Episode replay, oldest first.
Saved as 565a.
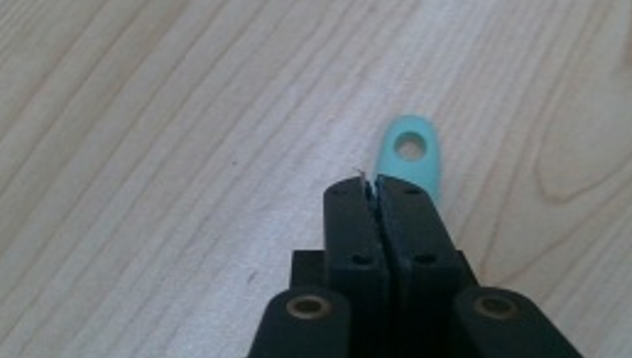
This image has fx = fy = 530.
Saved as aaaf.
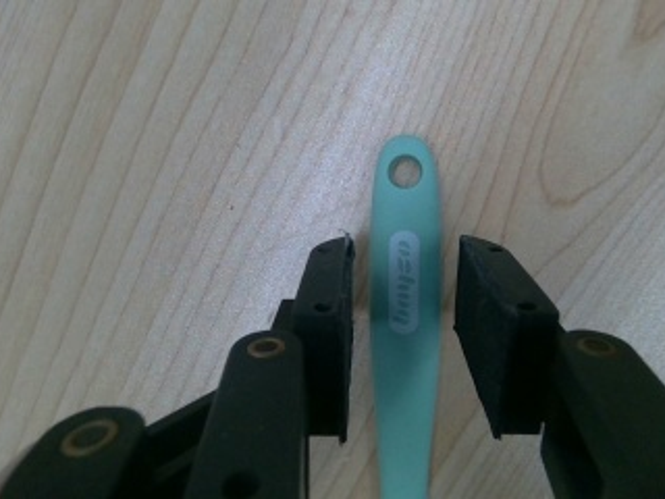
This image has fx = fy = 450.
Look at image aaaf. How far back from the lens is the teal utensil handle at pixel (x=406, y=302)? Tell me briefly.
Maybe 9.3 cm.
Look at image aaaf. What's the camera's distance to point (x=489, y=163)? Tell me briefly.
Around 10.4 cm.
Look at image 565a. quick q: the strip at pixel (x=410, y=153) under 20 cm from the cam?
Yes.
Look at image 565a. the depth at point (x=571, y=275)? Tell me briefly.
Roughly 12.4 cm from the viewpoint.
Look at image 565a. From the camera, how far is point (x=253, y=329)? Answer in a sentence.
I'd estimate 12.8 cm.
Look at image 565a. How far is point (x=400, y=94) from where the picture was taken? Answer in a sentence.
It's 13.6 cm away.
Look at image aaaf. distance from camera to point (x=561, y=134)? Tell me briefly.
Somewhere near 10.0 cm.
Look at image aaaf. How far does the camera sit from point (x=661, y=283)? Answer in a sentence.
It's roughly 10.0 cm from the lens.
